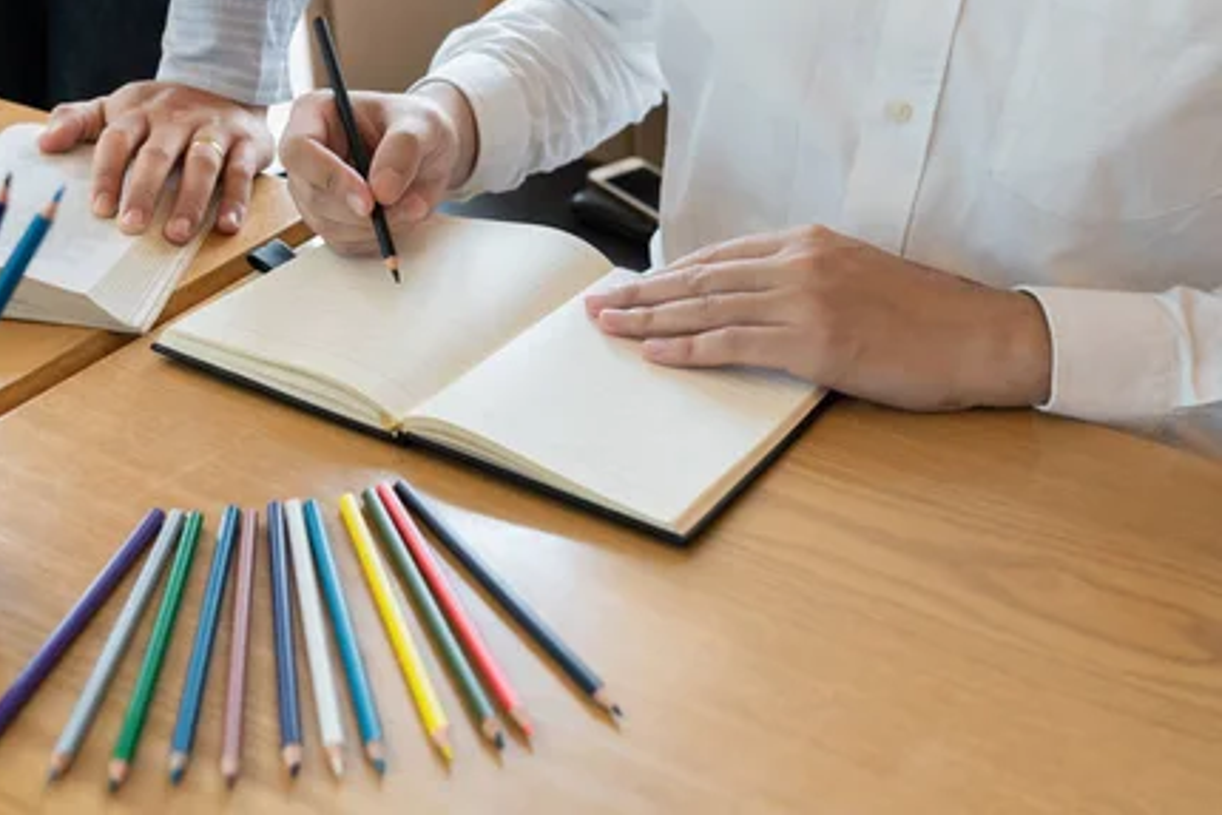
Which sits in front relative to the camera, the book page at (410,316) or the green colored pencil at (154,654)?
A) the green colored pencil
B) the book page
A) the green colored pencil
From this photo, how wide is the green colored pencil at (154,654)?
8 mm
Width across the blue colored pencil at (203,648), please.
7 mm
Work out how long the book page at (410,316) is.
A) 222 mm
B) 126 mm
A) 222 mm
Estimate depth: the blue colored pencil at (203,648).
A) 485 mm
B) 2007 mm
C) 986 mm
C) 986 mm
